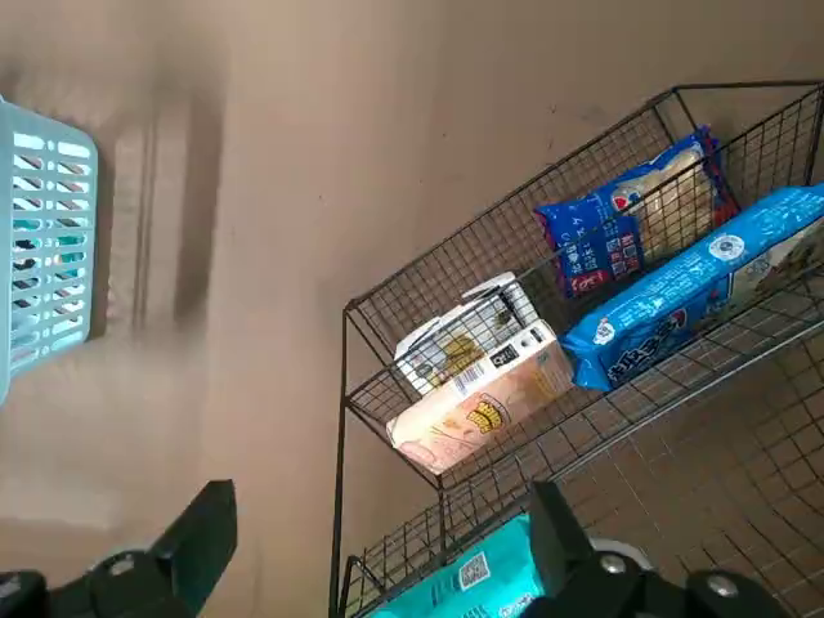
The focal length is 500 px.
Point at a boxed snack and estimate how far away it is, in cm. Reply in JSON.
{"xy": [482, 375], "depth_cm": 39.1}
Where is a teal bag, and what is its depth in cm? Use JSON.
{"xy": [464, 580], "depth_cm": 23.1}
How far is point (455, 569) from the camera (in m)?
0.240
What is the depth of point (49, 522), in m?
0.659
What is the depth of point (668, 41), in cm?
52.2
